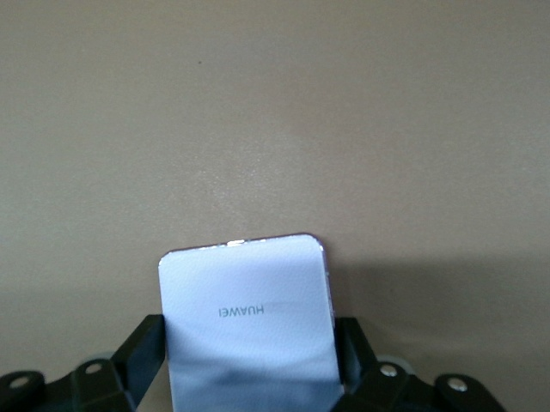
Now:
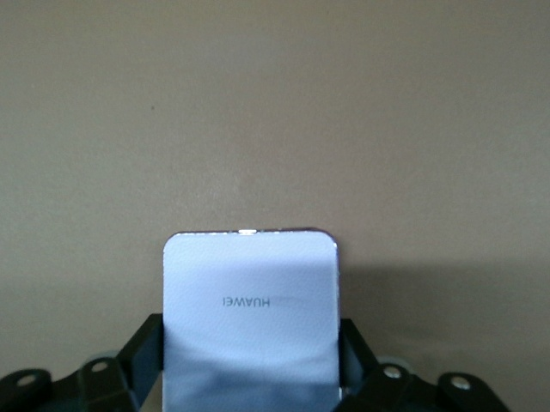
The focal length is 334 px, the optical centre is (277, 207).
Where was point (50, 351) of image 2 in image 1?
[114, 299]
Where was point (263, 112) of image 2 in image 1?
[309, 60]
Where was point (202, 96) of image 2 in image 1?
[247, 49]
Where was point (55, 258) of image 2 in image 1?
[114, 212]
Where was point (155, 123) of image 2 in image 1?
[204, 77]
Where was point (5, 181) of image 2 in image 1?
[64, 142]
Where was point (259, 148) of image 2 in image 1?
[307, 95]
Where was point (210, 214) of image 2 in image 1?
[261, 161]
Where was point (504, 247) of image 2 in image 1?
out of view
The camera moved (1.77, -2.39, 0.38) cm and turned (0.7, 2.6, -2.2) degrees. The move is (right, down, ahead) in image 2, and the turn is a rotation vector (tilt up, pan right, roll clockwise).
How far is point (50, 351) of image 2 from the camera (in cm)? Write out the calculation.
Same point in image 1: (114, 299)
Lens distortion: small
Corrected for the turn = (114, 299) rotated by (-0.7, -2.6, 2.2) degrees = (91, 299)
Parallax in y = 299 - 351 = -52 px
Pixels from centre = 299 - 207 = 92 px
Depth = (focal length × move down - pixels from centre × move ahead) / parallax = (334 × (-2.39) - 92 × 0.38) / (-52) = (-798.26 - 34.96) / (-52) = -833.22 / (-52) = 16.0 cm
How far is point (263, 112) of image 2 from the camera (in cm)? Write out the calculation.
Same point in image 1: (309, 60)
Lens distortion: small
Corrected for the turn = (309, 60) rotated by (-0.7, -2.6, 2.2) degrees = (299, 66)
Parallax in y = 66 - 112 = -46 px
Pixels from centre = 66 - 207 = -141 px
Depth = (focal length × move down - pixels from centre × move ahead) / parallax = (334 × (-2.39) - (-141) × 0.38) / (-46) = (-798.26 - (-53.58)) / (-46) = -744.68 / (-46) = 16.2 cm
